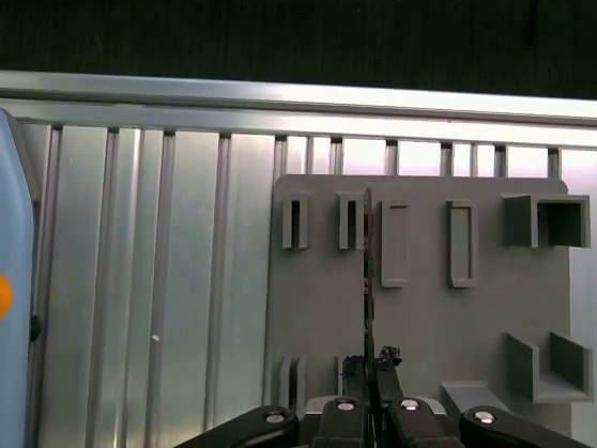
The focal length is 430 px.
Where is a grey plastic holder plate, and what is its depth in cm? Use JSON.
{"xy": [474, 308], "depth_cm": 29.3}
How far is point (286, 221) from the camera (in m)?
0.270
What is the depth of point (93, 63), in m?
1.075
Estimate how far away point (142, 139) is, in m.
0.297
